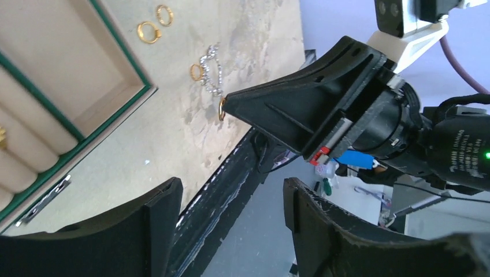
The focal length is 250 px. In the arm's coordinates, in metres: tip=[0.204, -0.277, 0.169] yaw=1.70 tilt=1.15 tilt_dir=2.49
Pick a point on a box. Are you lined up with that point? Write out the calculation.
Box: pixel (75, 83)
Spot straight below the gripper: (96, 154)
Gap right in the picture ≈ -0.032 m
Gap up in the picture ≈ 0.061 m
Picture right, in the arm's axes = (cos(yaw), sin(yaw)) = (cos(1.70), sin(1.70)) = (-0.129, 0.992)
Picture up, in the arm's axes = (-sin(yaw), cos(yaw)) = (-0.992, -0.129)
Move = gap right × picture right + gap up × picture up = -0.032 × (-0.129, 0.992) + 0.061 × (-0.992, -0.129) = (-0.056, -0.040) m
Target = tip + move = (0.204, -0.277) + (-0.056, -0.040) = (0.148, -0.317) m
Distance to move = √((-0.056)² + (-0.040)²) = 0.069 m
Lined up (within 0.02 m)? 0.069 ≥ 0.02, so no
